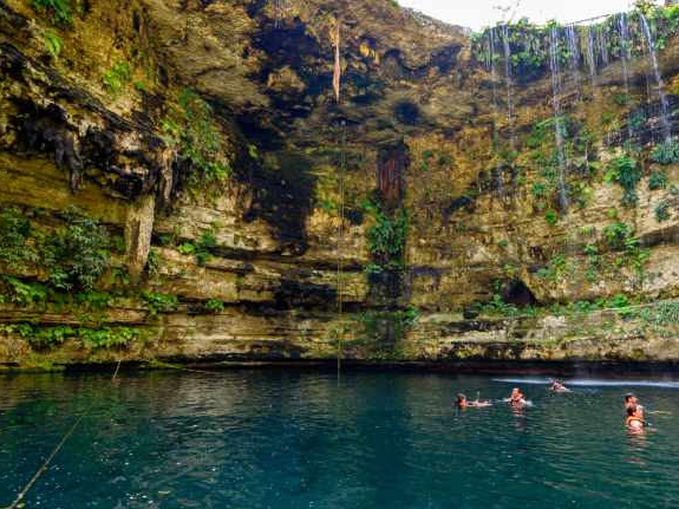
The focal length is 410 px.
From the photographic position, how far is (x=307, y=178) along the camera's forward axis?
94.2 ft

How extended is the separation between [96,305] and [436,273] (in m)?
19.6

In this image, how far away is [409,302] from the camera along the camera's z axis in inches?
1091

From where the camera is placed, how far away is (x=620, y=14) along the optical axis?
78.8 feet

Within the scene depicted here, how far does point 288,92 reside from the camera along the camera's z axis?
1025 inches

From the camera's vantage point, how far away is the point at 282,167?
28582 millimetres

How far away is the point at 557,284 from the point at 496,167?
31.3ft

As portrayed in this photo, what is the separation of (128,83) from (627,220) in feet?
90.1

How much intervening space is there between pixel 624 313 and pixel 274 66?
2363 centimetres

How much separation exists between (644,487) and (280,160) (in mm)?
26741

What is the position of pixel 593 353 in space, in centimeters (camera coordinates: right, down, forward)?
(1274, 496, 1914)

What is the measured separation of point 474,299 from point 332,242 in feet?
33.7

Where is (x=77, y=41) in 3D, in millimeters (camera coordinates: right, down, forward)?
(-11050, -9048, 18758)

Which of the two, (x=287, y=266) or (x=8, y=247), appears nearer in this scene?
(x=8, y=247)

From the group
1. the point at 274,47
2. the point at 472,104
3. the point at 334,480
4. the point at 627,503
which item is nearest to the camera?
the point at 627,503

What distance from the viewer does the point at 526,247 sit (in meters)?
26.0

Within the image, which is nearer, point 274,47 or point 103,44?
point 103,44

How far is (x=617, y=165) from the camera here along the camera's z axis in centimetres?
2316

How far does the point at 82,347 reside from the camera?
61.1 feet

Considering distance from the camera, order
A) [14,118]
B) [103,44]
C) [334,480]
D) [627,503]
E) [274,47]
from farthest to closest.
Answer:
[274,47]
[103,44]
[14,118]
[334,480]
[627,503]

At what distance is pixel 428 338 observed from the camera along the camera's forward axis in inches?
959

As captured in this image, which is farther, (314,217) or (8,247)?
(314,217)

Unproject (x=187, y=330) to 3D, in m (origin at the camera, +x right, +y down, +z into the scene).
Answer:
(-7.95, 4.02, 22.35)
